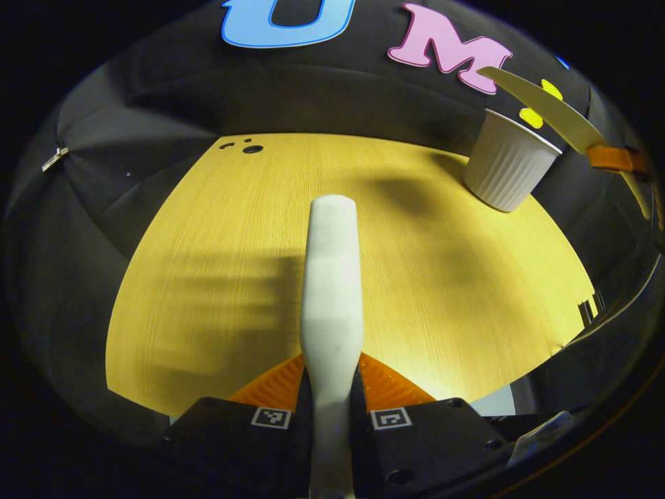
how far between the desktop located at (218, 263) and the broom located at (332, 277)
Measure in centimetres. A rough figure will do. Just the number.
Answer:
22
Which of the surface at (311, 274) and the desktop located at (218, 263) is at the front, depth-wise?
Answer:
surface at (311, 274)
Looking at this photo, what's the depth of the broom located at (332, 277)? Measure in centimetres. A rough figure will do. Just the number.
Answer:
12
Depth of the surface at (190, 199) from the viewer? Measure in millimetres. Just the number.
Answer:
363
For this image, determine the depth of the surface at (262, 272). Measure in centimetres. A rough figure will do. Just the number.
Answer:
28
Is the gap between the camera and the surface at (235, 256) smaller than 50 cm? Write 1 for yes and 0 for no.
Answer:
1
